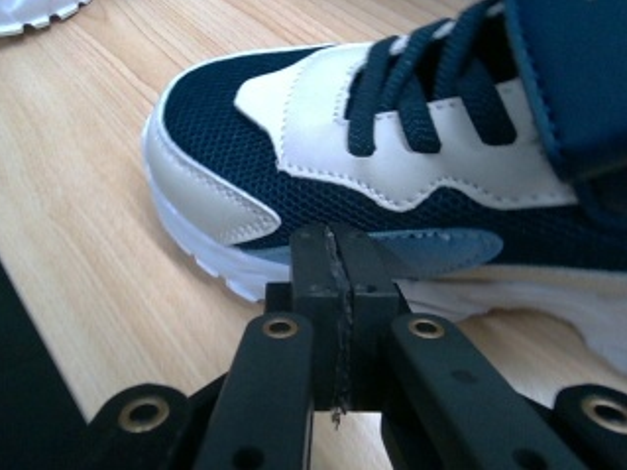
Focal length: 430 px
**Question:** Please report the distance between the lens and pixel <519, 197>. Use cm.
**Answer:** Maybe 9.9 centimetres.

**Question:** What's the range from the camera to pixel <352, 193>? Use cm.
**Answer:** I'd estimate 10.2 centimetres.

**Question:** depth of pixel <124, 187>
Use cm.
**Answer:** The camera is 16.8 centimetres from pixel <124, 187>.

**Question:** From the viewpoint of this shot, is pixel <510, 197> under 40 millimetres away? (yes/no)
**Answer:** no

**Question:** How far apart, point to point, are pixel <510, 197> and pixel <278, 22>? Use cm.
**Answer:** About 16.7 centimetres, straight-line.

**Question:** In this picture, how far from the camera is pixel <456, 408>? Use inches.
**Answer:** That's 2.1 inches.

